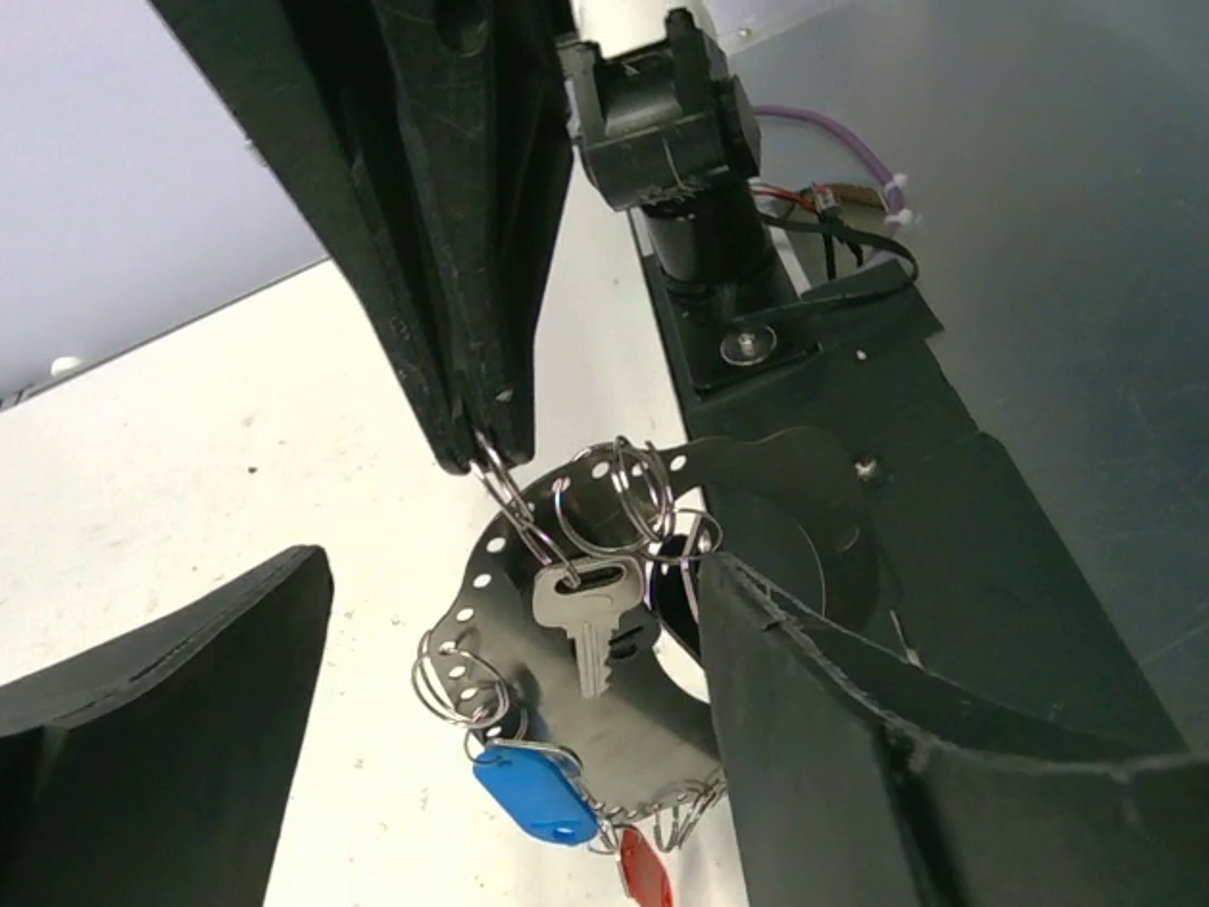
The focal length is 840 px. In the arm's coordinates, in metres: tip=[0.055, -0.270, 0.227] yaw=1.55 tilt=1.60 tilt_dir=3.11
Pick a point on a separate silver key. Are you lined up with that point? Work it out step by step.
Separate silver key: at (587, 610)
Going straight down, the gripper lands at: (587, 663)
Offset right in the image ≈ 0.004 m
Offset up in the image ≈ 0.006 m
Image right, in the arm's axes = (cos(yaw), sin(yaw)) = (cos(1.55), sin(1.55)) = (0.021, 1.000)
Image up, in the arm's axes = (-sin(yaw), cos(yaw)) = (-1.000, 0.021)
Move = offset right × image right + offset up × image up = 0.004 × (0.021, 1.000) + 0.006 × (-1.000, 0.021) = (-0.006, 0.004) m
New position = tip + move = (0.055, -0.270) + (-0.006, 0.004) = (0.049, -0.266) m
Length of the move = √((-0.006)² + 0.004²) = 0.007 m
Lined up (within 0.02 m)? 0.007 < 0.02, so yes
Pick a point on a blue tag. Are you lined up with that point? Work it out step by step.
Blue tag: at (535, 779)
Going straight down, the gripper lands at: (587, 663)
Offset right in the image ≈ -0.027 m
Offset up in the image ≈ -0.009 m
Image right, in the arm's axes = (cos(yaw), sin(yaw)) = (cos(1.55), sin(1.55)) = (0.021, 1.000)
Image up, in the arm's axes = (-sin(yaw), cos(yaw)) = (-1.000, 0.021)
Move = offset right × image right + offset up × image up = -0.027 × (0.021, 1.000) + (-0.009) × (-1.000, 0.021) = (0.008, -0.027) m
New position = tip + move = (0.055, -0.270) + (0.008, -0.027) = (0.063, -0.297) m
Length of the move = √(0.008² + (-0.027)²) = 0.028 m
Lined up (within 0.02 m)? 0.028 ≥ 0.02, so no
